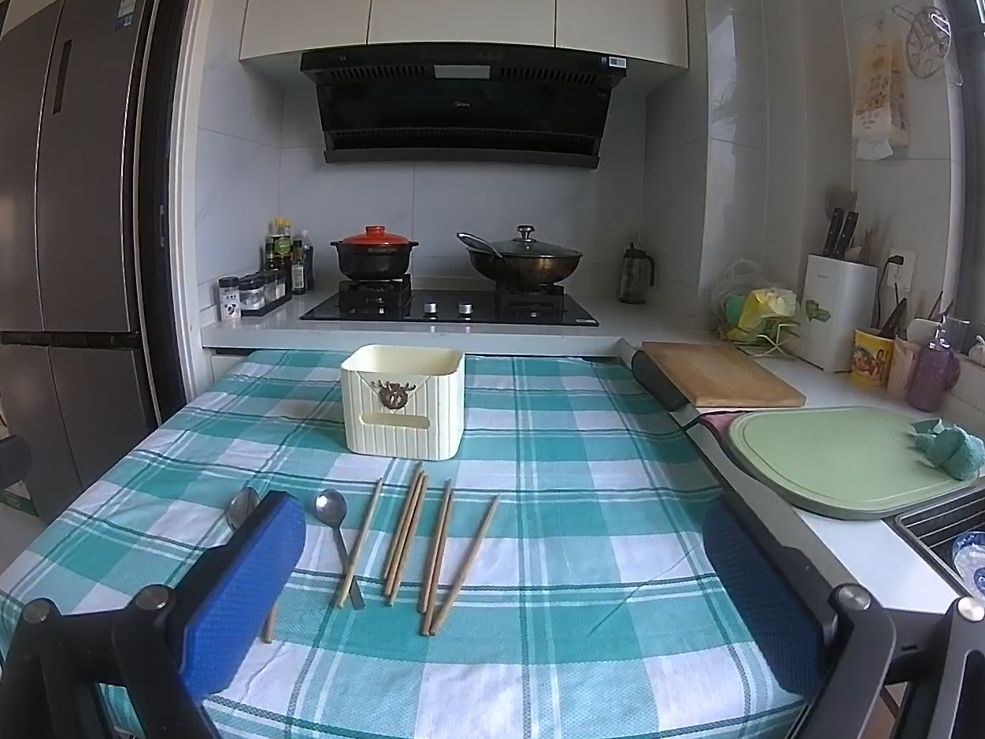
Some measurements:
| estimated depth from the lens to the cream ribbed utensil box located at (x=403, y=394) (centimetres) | 63 |
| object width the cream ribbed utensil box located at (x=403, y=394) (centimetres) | 17 |
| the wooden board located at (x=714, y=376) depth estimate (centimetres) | 81 |
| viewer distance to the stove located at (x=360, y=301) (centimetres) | 132 |
